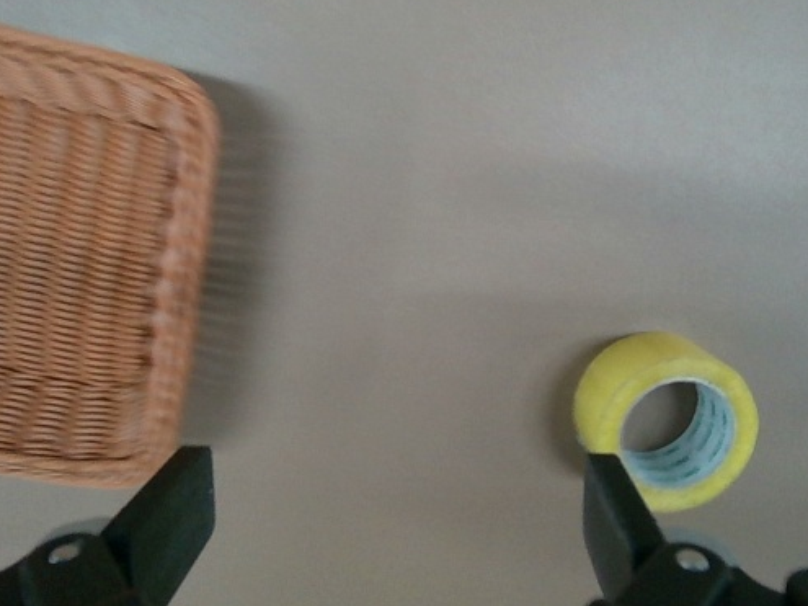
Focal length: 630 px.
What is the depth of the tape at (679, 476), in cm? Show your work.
Actual size ≈ 12.1 cm
Edges: (601, 355), (735, 479)
Apparent size = sqrt((735 - 601)^2 + (479 - 355)^2) = 183 px
Depth = focal length * actual size / apparent size = 630 * 12.1 / 183 = 41.7 cm
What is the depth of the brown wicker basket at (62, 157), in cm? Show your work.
Actual size ≈ 24.4 cm
Edges: (26, 474), (67, 43)
Apparent size = sqrt((67 - 26)^2 + (474 - 43)^2) = 433 px
Depth = focal length * actual size / apparent size = 630 * 24.4 / 433 = 35.5 cm
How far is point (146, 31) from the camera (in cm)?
37.5
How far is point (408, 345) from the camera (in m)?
0.426
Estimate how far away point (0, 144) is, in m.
0.378
